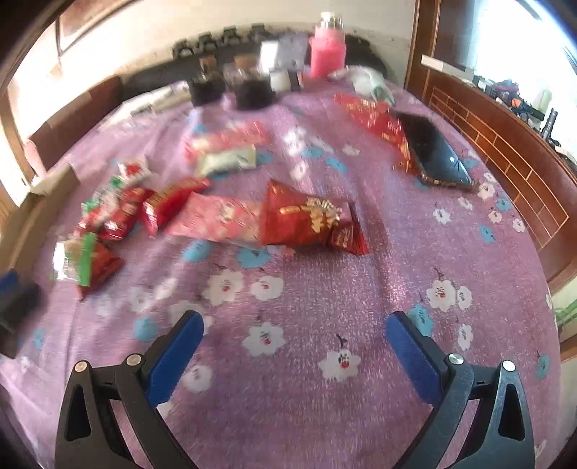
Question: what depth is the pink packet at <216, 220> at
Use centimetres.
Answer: 14.4 cm

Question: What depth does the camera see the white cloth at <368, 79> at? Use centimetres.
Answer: 29.8 cm

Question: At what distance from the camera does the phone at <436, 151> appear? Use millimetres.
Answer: 212 mm

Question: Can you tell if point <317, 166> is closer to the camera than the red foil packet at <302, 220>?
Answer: no

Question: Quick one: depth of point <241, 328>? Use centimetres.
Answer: 12.0 cm

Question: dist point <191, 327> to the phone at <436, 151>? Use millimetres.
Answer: 298 mm

